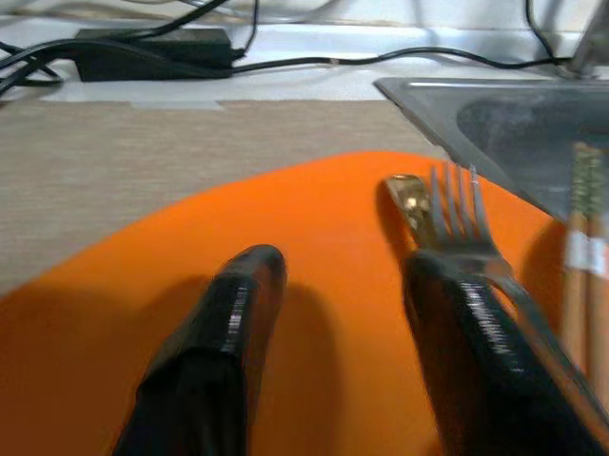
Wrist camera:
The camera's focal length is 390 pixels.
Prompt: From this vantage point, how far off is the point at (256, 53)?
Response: Roughly 15.3 inches

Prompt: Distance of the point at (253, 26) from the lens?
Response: Roughly 14.9 inches

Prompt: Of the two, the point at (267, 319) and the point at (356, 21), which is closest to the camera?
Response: The point at (267, 319)

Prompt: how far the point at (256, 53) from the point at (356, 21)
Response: Roughly 4.6 inches

